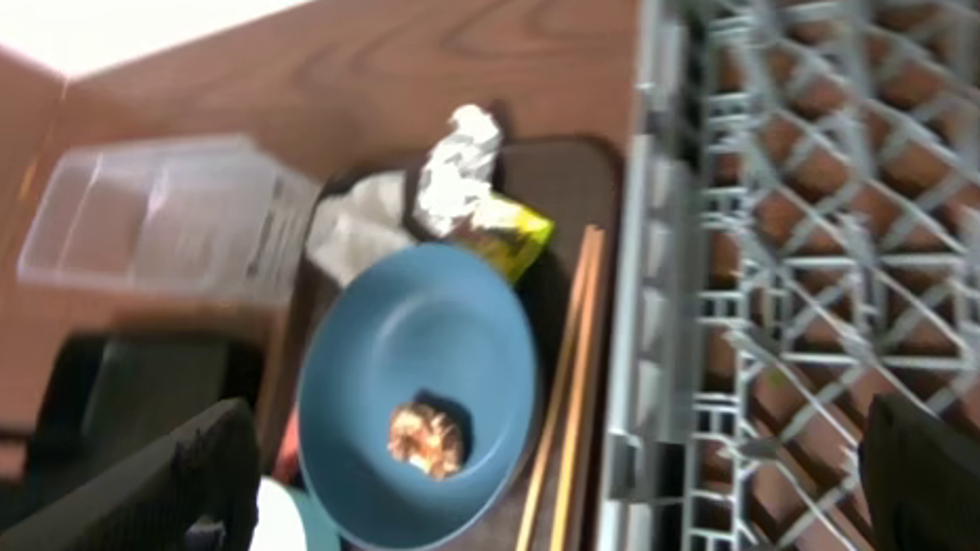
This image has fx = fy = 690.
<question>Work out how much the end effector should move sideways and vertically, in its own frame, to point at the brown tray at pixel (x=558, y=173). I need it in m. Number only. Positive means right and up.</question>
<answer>(-0.010, -0.121)</answer>
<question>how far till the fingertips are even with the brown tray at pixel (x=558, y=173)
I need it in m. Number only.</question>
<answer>0.406</answer>
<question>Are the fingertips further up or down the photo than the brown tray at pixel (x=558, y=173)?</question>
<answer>down</answer>
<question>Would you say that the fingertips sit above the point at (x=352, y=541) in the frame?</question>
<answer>yes</answer>
